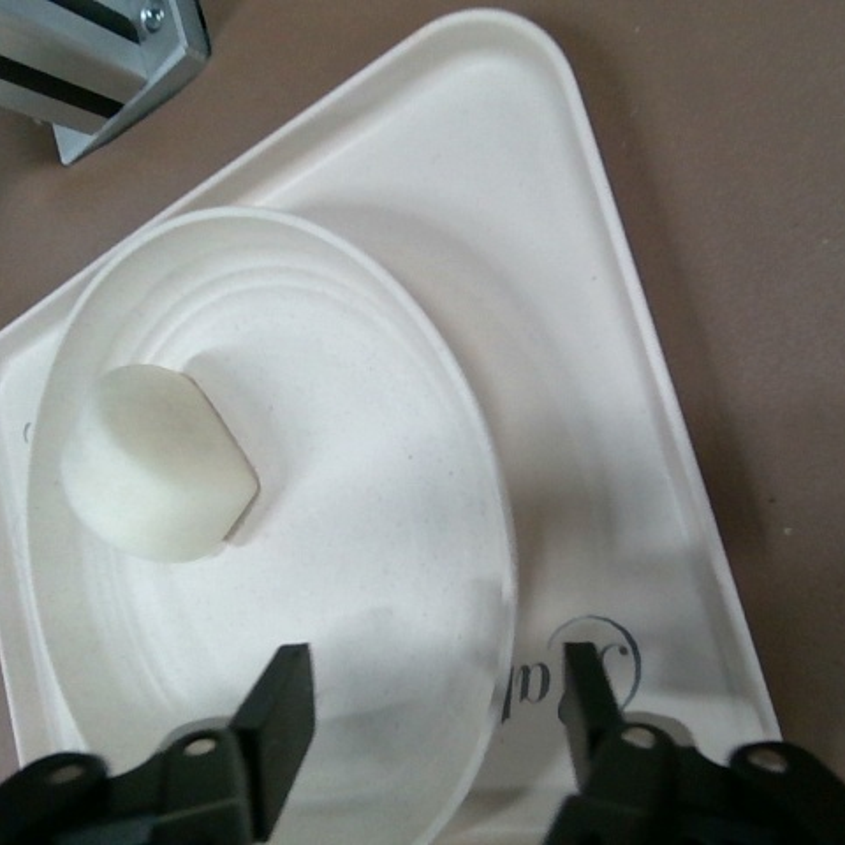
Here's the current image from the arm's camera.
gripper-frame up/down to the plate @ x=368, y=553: 0.017 meters up.
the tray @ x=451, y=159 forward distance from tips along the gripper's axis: 0.034 meters.
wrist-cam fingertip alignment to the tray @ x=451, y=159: 0.003 meters right and 0.128 meters up.
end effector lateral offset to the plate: 0.022 meters left.
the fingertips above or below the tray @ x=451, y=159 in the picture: Below.
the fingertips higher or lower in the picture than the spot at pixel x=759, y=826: Higher.
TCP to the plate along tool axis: 0.040 meters.
